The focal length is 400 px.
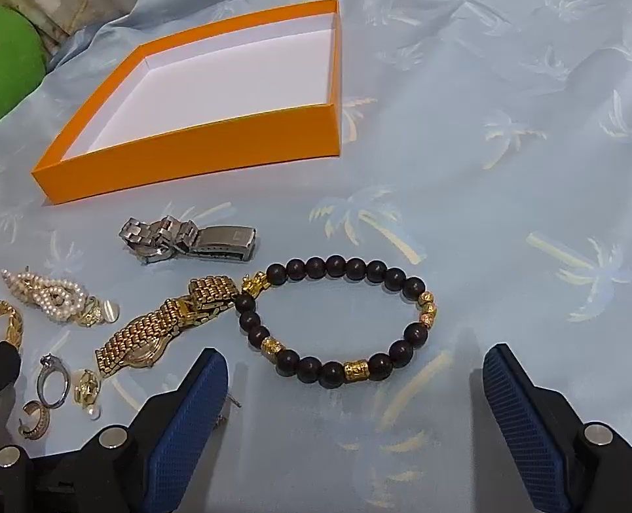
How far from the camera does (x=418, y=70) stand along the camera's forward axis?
252 millimetres

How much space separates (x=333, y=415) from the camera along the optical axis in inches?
4.84

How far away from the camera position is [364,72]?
265 mm

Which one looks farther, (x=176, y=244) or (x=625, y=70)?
(x=625, y=70)

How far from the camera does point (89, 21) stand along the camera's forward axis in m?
0.492

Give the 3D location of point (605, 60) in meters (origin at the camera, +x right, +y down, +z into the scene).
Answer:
(0.207, -0.145, 0.214)

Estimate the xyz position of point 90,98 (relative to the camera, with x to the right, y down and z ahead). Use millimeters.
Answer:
(-190, -128, 280)

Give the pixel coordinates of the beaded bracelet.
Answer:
(335, 321)

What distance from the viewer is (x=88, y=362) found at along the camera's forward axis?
0.154 m

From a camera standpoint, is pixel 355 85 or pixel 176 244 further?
pixel 355 85

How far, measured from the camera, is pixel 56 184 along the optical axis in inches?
9.00

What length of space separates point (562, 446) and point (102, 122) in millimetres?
361

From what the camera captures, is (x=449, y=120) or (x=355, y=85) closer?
(x=449, y=120)

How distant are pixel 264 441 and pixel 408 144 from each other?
0.160m

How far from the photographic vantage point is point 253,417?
12.8cm

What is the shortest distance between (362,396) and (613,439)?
79mm

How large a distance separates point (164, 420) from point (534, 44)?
1.098ft

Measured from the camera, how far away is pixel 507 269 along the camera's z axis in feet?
0.473
